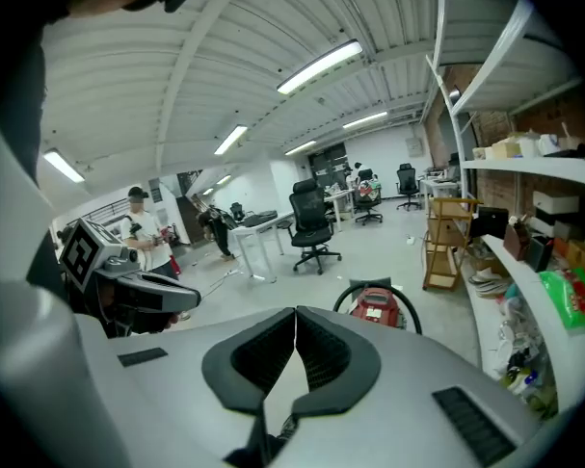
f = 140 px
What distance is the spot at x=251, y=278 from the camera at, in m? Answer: Approximately 2.156 m.
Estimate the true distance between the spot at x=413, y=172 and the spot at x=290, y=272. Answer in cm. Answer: That's roughly 402.1 cm.
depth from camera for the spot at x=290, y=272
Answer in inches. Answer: I'd say 80.7 in.
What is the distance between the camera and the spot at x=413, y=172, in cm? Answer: It's 302.9 cm away.
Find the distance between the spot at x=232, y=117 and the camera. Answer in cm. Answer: Around 248.4 cm.
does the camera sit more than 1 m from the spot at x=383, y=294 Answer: Nope.
